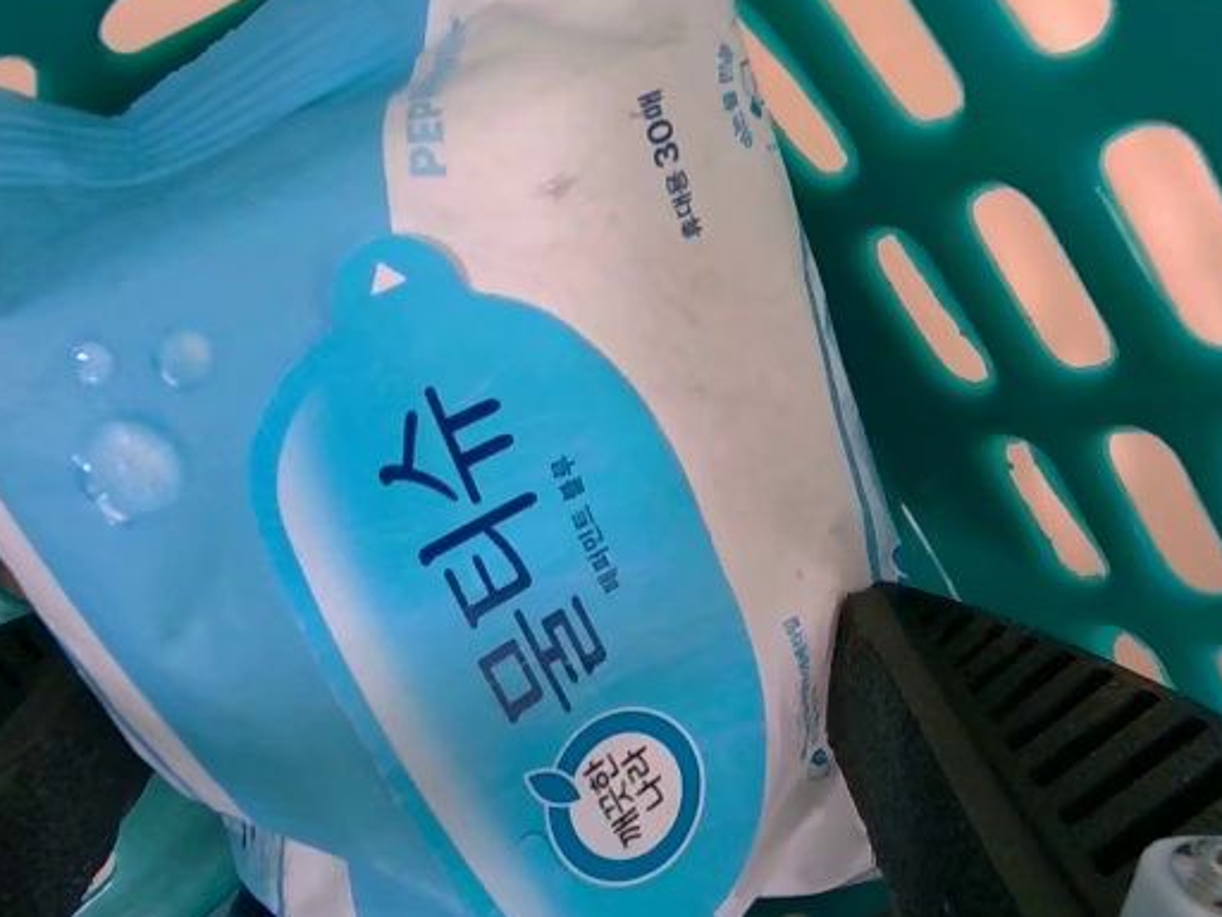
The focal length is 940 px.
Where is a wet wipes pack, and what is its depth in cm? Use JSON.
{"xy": [378, 383], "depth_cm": 8.8}
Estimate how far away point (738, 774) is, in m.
0.109
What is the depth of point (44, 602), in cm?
8.8
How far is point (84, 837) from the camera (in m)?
0.096
